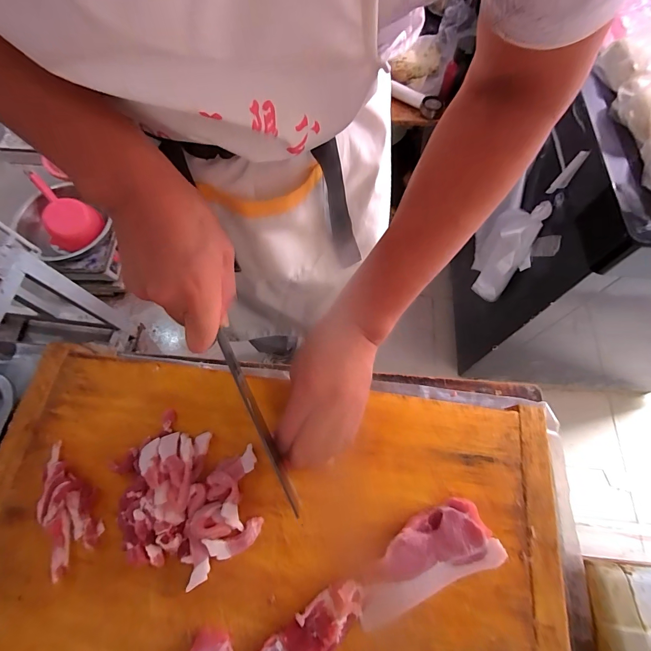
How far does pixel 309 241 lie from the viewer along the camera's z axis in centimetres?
46.0

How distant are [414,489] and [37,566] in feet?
1.241

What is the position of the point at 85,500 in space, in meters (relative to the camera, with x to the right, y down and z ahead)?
(-0.240, 0.176, 0.346)

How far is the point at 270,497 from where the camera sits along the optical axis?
1.149 ft

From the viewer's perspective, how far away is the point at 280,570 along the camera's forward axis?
1.083 feet

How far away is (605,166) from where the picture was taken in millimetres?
556

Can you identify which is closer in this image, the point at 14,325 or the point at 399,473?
the point at 399,473

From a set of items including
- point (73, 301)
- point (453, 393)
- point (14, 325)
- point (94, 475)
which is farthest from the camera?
point (14, 325)

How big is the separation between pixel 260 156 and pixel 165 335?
1.257 meters

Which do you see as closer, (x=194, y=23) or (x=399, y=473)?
(x=194, y=23)

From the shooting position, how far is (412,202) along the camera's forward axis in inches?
12.67

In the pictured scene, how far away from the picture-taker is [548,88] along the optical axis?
0.244 metres

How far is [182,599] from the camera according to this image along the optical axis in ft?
1.059

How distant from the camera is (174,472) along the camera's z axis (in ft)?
1.096

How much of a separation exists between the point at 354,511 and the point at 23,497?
0.344 m

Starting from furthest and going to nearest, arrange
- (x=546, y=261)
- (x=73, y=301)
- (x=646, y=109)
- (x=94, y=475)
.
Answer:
(x=73, y=301), (x=546, y=261), (x=646, y=109), (x=94, y=475)

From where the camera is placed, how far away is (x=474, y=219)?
11.80 inches

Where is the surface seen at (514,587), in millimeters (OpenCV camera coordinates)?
(176, 245, 323)

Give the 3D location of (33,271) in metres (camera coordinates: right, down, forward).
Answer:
(-0.808, -0.150, 0.954)

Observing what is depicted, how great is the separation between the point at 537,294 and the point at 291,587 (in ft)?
2.351

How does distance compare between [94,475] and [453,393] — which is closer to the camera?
[94,475]

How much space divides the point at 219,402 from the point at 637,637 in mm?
453

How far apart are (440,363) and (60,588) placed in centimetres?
121.0
